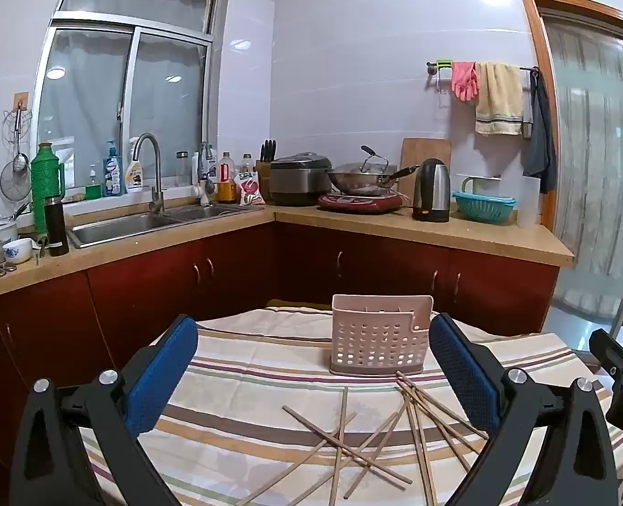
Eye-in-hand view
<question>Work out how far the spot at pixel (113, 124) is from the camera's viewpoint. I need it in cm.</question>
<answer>~109.6 centimeters</answer>
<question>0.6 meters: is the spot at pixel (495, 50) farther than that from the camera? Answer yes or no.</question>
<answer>yes</answer>
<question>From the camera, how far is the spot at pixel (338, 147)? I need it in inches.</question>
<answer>~61.7 inches</answer>
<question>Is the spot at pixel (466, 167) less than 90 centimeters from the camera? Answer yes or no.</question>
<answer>no</answer>
